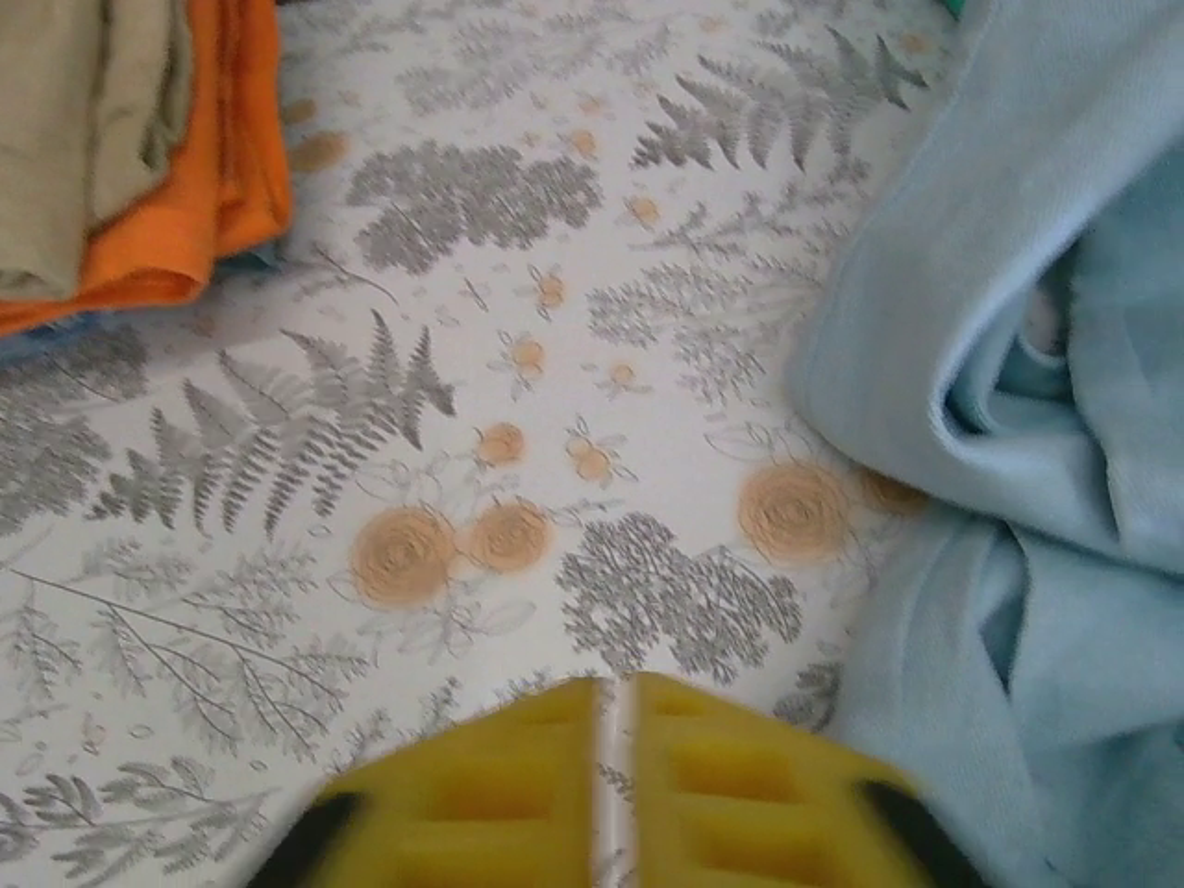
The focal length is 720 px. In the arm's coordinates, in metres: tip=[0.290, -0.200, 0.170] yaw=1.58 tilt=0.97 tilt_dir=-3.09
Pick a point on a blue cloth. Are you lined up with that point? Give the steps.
Blue cloth: at (1012, 674)
Spot straight below the gripper: (644, 793)
Error right in the image ≈ 0.099 m
Error up in the image ≈ 0.023 m
Image right, in the arm's axes = (cos(yaw), sin(yaw)) = (cos(1.58), sin(1.58)) = (-0.009, 1.000)
Image up, in the arm's axes = (-sin(yaw), cos(yaw)) = (-1.000, -0.009)
Move = error right × image right + error up × image up = 0.099 × (-0.009, 1.000) + 0.023 × (-1.000, -0.009) = (-0.024, 0.099) m
New position = tip + move = (0.290, -0.200) + (-0.024, 0.099) = (0.266, -0.101) m
Distance to move = √((-0.024)² + 0.099²) = 0.102 m
Lined up (within 0.02 m)? 0.102 ≥ 0.02, so no
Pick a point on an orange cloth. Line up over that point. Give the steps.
Orange cloth: at (224, 198)
Spot straight below the gripper: (644, 793)
Error right in the image ≈ -0.164 m
Error up in the image ≈ 0.221 m
Image right, in the arm's axes = (cos(yaw), sin(yaw)) = (cos(1.58), sin(1.58)) = (-0.009, 1.000)
Image up, in the arm's axes = (-sin(yaw), cos(yaw)) = (-1.000, -0.009)
Move = error right × image right + error up × image up = -0.164 × (-0.009, 1.000) + 0.221 × (-1.000, -0.009) = (-0.220, -0.166) m
New position = tip + move = (0.290, -0.200) + (-0.220, -0.166) = (0.070, -0.366) m
Distance to move = √((-0.220)² + (-0.166)²) = 0.276 m
Already lined up (within 0.02 m)? 0.276 ≥ 0.02, so no
